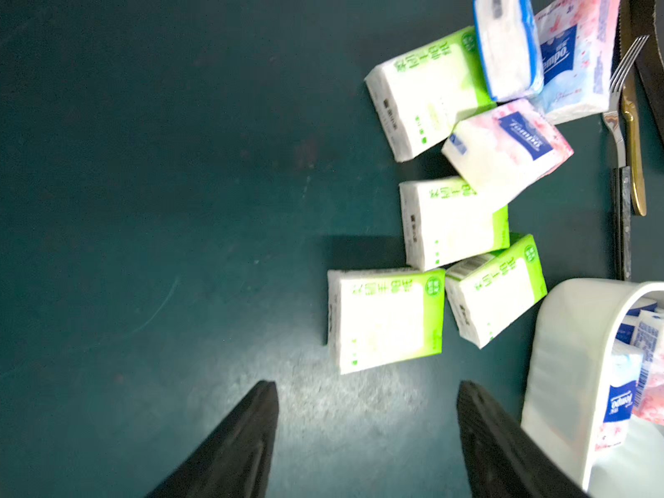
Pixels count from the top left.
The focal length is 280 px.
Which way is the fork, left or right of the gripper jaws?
right
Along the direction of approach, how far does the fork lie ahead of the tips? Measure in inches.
7.9in
